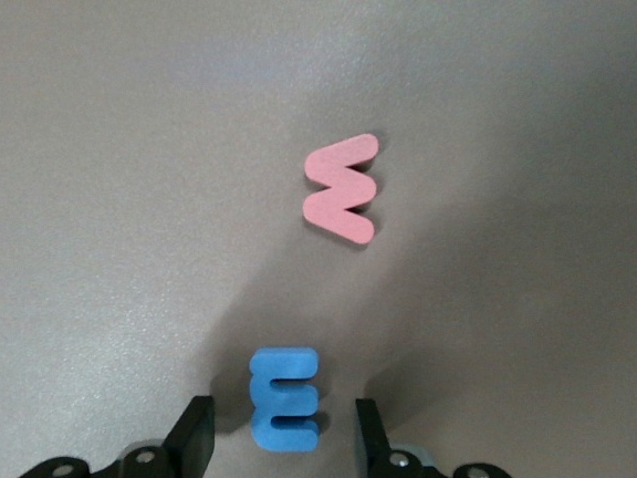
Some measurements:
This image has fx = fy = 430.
Planning a pinch grasp: is the blue lowercase letter seen at (284,398) narrower than the 0.04 m finger gap? Return a boolean.
True
The blue lowercase letter seen at (284,398), length end to end? In m, please. Just the number.
0.038
Camera-to-blue lowercase letter seen at (284,398) range? In m, please. Just the number.
0.152
